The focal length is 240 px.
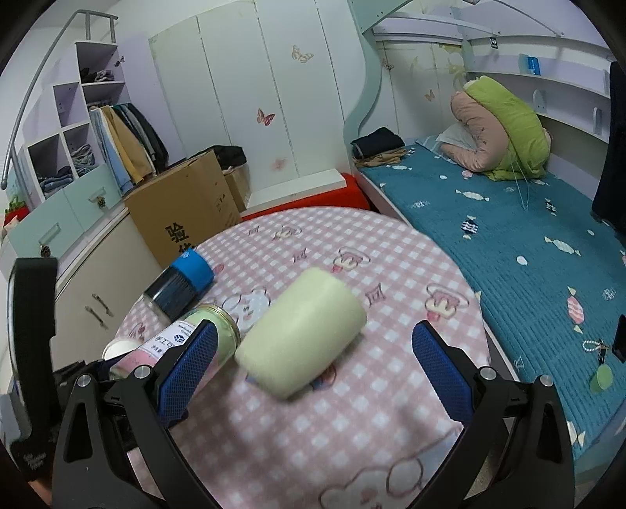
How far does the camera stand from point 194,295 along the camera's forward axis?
33.3 cm

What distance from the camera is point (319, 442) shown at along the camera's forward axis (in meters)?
0.155

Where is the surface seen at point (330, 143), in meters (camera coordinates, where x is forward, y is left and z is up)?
(1.549, -0.125, 0.767)

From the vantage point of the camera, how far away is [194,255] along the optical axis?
0.336 metres

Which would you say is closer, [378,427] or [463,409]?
[463,409]

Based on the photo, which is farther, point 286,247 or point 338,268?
point 286,247

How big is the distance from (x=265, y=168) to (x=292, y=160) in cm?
19.7

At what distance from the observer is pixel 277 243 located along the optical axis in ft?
1.365

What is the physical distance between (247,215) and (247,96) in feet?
2.635

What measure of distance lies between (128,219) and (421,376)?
1.281m

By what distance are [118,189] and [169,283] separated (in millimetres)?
1120

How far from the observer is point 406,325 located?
0.740 feet

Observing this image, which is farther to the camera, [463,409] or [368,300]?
[368,300]

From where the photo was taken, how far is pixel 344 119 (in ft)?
4.771

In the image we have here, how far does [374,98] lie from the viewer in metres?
1.355

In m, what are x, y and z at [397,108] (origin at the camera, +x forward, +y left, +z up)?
(1.418, -0.608, 1.040)

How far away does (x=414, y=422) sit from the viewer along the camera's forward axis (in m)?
0.147

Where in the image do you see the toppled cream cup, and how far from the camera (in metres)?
(301, 333), 0.177 metres

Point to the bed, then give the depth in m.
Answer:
(509, 235), 0.638 m
